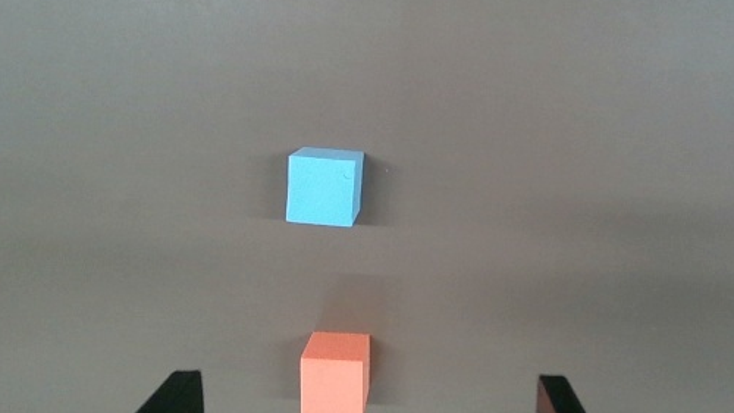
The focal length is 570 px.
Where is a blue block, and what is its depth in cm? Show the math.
Position in the image: (326, 177)
Edges: (288, 184), (360, 189)
Size in pixels = √((360 − 288)² + (189 − 184)²) = 72 px
Real size ≈ 6.2 cm
Depth = focal length × real size ÷ size in pixels = 570 × 6.2 ÷ 72 = 49.1 cm
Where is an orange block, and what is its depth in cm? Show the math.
Position in the image: (336, 357)
Edges: (301, 376), (369, 376)
Size in pixels = 369 − 301 = 68 px
Real size ≈ 6.5 cm
Depth = focal length × real size ÷ size in pixels = 570 × 6.5 ÷ 68 = 54.5 cm
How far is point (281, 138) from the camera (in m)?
0.555
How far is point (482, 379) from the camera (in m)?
0.599
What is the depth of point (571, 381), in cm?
59.5
